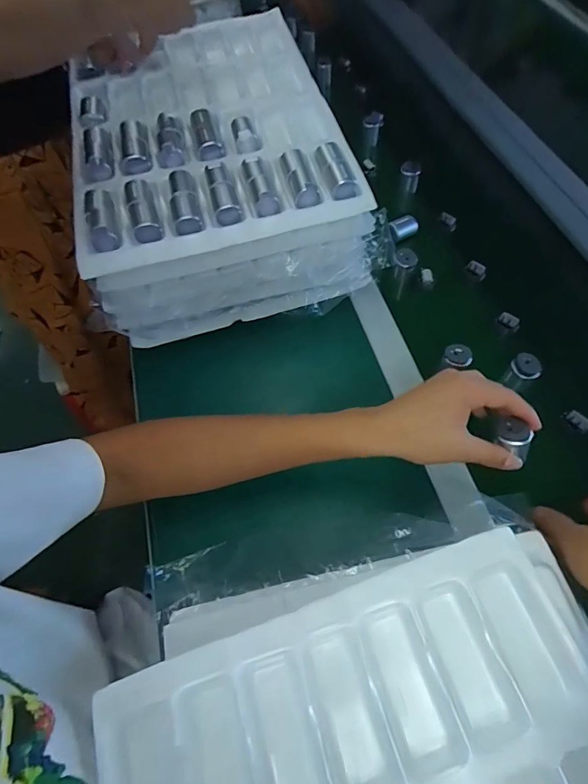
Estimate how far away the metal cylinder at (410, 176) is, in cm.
67.1
